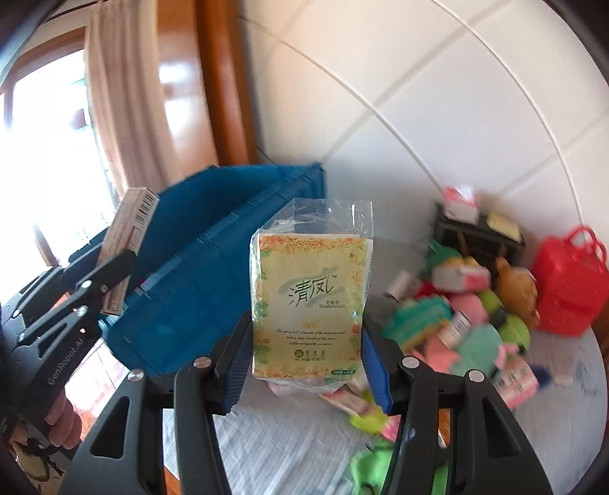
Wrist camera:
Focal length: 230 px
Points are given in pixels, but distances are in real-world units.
straight-line distance the point at (175, 148) to the point at (247, 186) = 53 cm
camera range to the point at (279, 318) = 11 cm
d(the point at (282, 84), the point at (239, 112)) = 18 cm
closer: the point at (239, 162) or the point at (247, 186) = The point at (247, 186)
the point at (282, 84) depth from viewpoint = 64 cm
